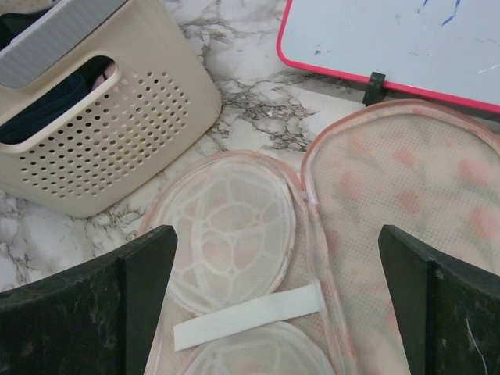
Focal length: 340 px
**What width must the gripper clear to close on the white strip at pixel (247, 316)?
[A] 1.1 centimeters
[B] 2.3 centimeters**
B

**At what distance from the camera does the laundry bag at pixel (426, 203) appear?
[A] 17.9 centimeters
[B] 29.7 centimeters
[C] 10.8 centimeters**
B

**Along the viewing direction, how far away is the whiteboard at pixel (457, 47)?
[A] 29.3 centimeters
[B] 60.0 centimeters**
A

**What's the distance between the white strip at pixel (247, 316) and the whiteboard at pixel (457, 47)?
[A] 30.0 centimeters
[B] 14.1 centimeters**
A

